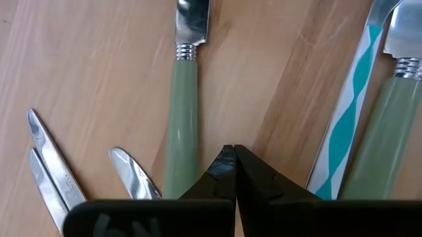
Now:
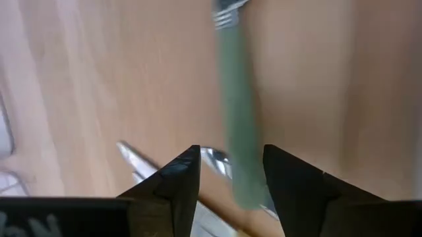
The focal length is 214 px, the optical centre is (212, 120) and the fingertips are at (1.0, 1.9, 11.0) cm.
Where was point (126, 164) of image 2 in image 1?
[28, 135]
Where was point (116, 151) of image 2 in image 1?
[22, 116]
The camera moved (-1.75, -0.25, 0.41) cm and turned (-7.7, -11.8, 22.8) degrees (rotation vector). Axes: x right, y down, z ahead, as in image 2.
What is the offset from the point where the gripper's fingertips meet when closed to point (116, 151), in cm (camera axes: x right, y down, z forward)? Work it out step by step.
Match in image 1: (22, 116)
Lens distortion: small
With the camera's turn undone = (22, 116) rotated by (7.7, 11.8, -22.8) degrees = (96, 146)
Parallax in x = 96 - 116 = -20 px
Pixels from centre = 96 - 212 = -116 px
Depth = (focal length × move right - pixels from centre × move ahead) / parallax = (214 × (-1.75) - (-116) × 0.41) / (-20) = (-374.5 - (-47.56)) / (-20) = -326.94 / (-20) = 16.3 cm
Right of the camera = (x - centre x) × depth / focal length = (116 - 212) × 16.3 / 214 = -7.3 cm
Down from the camera = (y - centre y) × depth / focal length = (151 - 120) × 16.3 / 214 = 2.4 cm
Offset = (right, down, depth) - fingertips = (-7.3, 2.4, 16.3) - (1.0, 1.9, 11.0) = (-8.3, 0.5, 5.3) cm
Would the fingertips close on that exact spot? no
